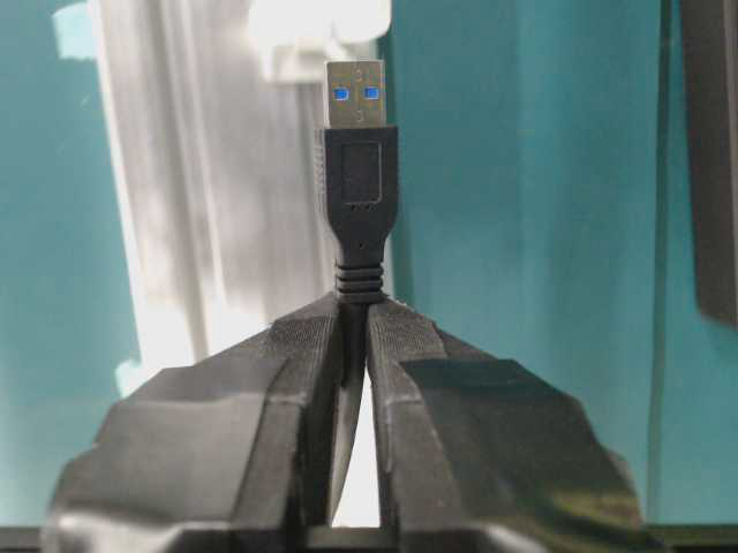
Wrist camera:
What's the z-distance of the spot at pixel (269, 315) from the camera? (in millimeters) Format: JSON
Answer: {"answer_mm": 192}
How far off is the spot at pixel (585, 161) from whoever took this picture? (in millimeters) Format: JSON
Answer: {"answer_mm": 210}
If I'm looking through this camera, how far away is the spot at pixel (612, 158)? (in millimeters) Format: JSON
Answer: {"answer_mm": 212}
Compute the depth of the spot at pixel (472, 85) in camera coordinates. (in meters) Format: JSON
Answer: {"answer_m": 0.199}
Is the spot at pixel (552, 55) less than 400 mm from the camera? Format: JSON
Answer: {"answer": true}
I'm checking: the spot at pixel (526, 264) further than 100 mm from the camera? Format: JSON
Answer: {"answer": true}
